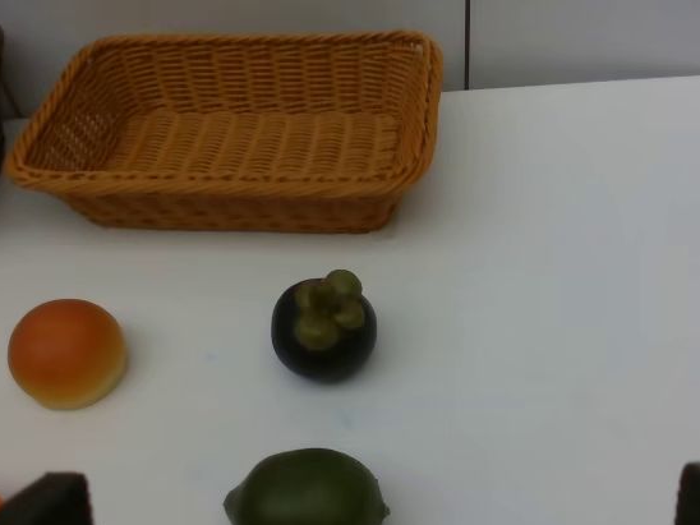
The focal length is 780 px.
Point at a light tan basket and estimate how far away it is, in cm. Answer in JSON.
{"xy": [166, 130], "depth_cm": 66.8}
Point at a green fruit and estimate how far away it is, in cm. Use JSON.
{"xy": [308, 510], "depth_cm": 36.1}
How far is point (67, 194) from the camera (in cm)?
52.5
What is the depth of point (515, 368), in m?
0.468
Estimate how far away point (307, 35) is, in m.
0.633
